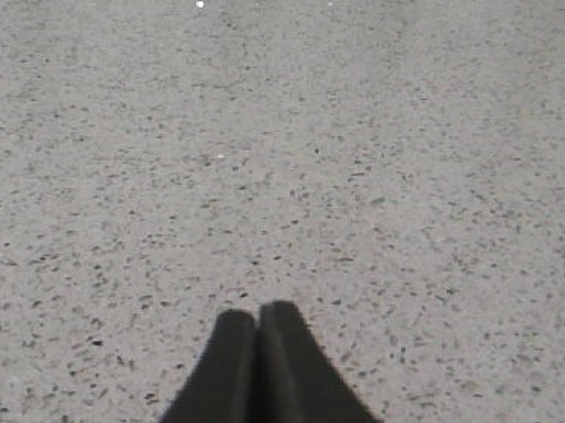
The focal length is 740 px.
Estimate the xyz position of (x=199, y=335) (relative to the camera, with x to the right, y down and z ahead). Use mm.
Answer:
(-22, 33, 202)

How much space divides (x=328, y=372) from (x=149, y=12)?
1.097ft

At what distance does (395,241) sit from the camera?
238 millimetres

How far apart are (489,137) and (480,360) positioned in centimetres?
12.1

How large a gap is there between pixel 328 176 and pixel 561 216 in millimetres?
79

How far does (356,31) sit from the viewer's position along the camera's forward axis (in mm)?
382

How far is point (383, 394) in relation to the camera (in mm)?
189

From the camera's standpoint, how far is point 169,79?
1.077ft

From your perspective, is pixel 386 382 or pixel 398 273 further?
pixel 398 273

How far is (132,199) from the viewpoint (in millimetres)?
252

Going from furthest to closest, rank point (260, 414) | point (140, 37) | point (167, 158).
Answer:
1. point (140, 37)
2. point (167, 158)
3. point (260, 414)

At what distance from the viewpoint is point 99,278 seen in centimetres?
22.0

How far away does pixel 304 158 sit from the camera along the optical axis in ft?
0.913

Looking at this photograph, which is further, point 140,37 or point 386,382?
point 140,37

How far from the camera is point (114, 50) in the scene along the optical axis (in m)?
0.352

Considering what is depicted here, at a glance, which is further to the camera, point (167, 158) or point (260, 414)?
point (167, 158)

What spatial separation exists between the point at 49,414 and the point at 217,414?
0.365 feet

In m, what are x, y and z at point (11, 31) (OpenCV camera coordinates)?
(-0.137, -0.091, 0.367)

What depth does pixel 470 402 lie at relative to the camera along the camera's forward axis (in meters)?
0.188

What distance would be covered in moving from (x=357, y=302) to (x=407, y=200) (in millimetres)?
56

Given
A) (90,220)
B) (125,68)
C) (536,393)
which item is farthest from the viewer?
(125,68)

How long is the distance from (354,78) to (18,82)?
0.149m

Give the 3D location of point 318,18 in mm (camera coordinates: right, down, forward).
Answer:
(19, -104, 394)
